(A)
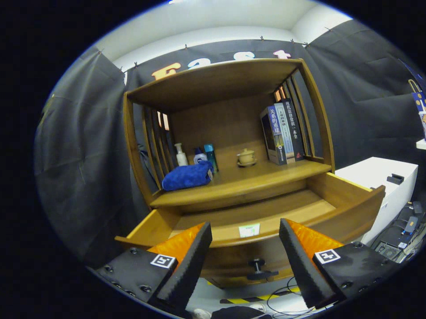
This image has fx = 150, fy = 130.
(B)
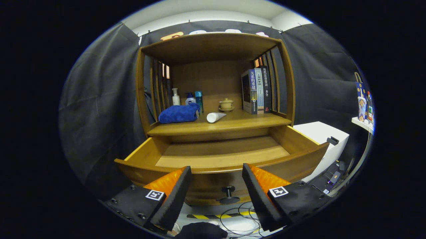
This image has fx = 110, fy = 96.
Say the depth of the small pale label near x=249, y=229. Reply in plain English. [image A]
The small pale label near x=249, y=229 has a depth from the camera of 0.33 m.
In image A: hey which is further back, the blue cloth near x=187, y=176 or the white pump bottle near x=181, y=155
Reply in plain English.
Of the blue cloth near x=187, y=176 and the white pump bottle near x=181, y=155, the camera is farther from the white pump bottle.
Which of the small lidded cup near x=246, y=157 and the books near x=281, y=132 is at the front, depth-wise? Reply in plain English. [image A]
Of the small lidded cup near x=246, y=157 and the books near x=281, y=132, nearest the camera position is the books.
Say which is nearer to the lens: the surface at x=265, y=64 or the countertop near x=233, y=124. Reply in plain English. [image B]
In the depth comparison of the surface at x=265, y=64 and the countertop near x=233, y=124, the closer one is the countertop near x=233, y=124.
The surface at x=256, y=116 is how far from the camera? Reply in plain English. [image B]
The distance between the lens and the surface at x=256, y=116 is 0.49 m.
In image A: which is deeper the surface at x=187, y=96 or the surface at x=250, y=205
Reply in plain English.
Of the surface at x=187, y=96 and the surface at x=250, y=205, the more remote from the camera is the surface at x=187, y=96.
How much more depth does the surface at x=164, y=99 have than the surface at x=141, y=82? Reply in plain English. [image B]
The range offset of the surface at x=164, y=99 beyond the surface at x=141, y=82 is 0.22 m.
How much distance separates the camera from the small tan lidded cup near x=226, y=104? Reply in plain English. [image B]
Relative to the camera, the small tan lidded cup near x=226, y=104 sits at a depth of 0.62 m.
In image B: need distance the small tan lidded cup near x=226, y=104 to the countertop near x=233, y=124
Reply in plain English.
The distance separating the small tan lidded cup near x=226, y=104 and the countertop near x=233, y=124 is roughly 0.25 m.
